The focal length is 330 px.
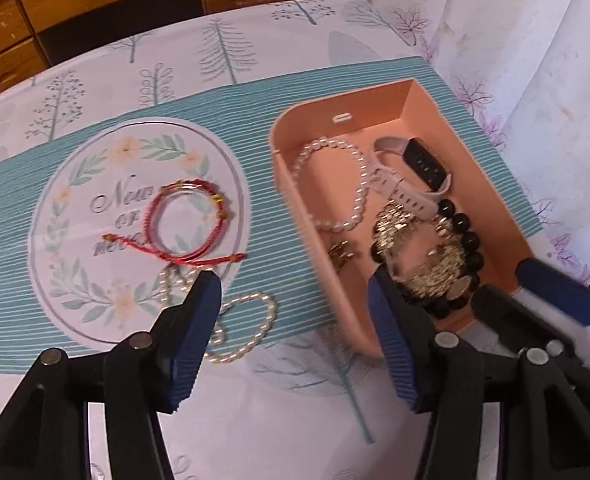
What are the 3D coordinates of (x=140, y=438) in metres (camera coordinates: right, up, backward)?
(-0.030, -0.041, -0.050)

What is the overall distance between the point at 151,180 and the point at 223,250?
0.09m

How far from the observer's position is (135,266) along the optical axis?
216 mm

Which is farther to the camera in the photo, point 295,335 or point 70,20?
point 70,20

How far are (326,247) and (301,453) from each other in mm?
139

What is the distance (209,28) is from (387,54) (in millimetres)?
220

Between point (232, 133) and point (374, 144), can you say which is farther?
point (232, 133)

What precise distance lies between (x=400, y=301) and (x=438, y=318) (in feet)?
0.38

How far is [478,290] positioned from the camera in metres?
0.13

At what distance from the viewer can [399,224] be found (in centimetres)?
21.1

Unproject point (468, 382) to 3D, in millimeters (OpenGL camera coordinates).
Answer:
(40, -35, -64)

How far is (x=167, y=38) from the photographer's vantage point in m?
0.32

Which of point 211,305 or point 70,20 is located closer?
point 211,305

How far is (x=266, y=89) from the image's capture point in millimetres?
283

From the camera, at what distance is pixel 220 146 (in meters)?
0.26

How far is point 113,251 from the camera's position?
0.22m

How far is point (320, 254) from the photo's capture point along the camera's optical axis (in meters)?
0.18

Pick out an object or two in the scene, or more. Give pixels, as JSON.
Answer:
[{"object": "pearl necklace", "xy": [236, 327]}]
